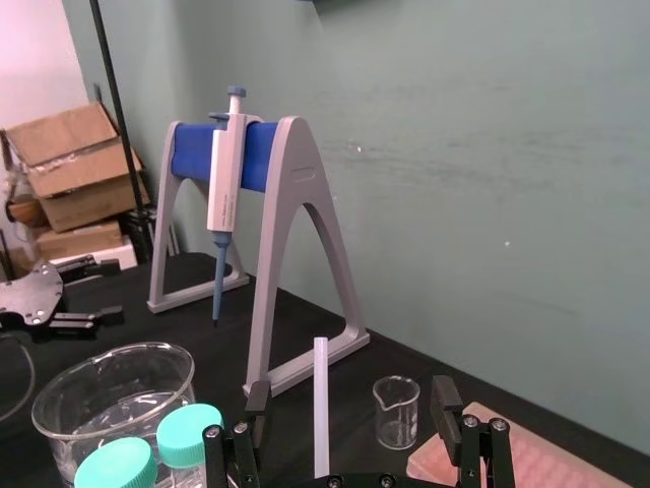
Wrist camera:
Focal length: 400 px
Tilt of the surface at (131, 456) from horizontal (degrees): 3
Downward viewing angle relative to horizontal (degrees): 19
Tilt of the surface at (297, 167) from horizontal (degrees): 89
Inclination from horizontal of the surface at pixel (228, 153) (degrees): 83
